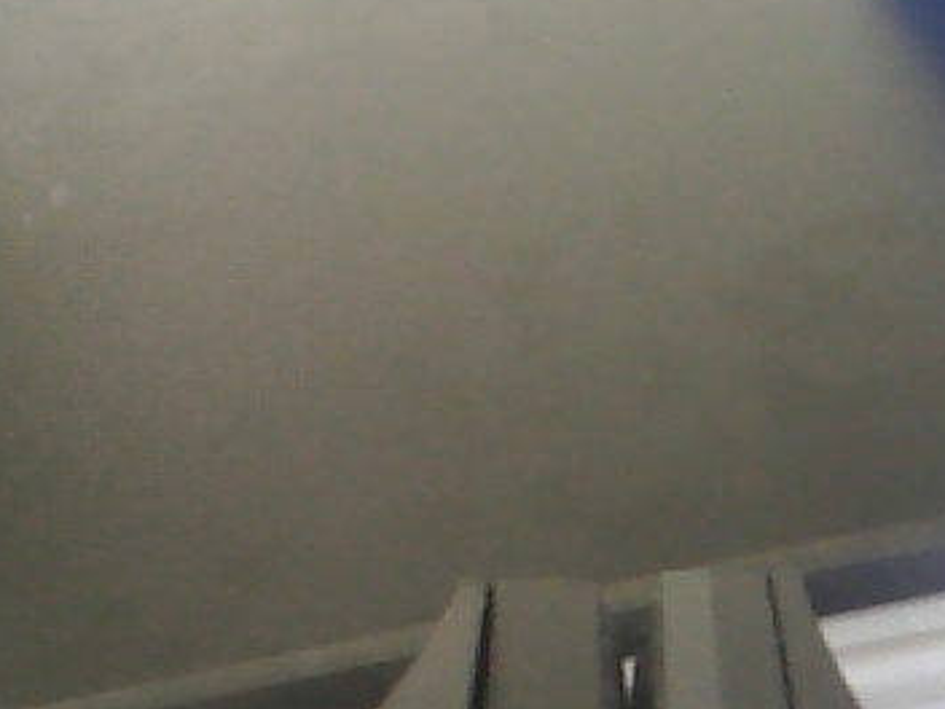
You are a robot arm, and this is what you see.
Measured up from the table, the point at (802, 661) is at 137 mm.
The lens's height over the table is 218 mm.
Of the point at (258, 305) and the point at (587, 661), the point at (587, 661) is higher.
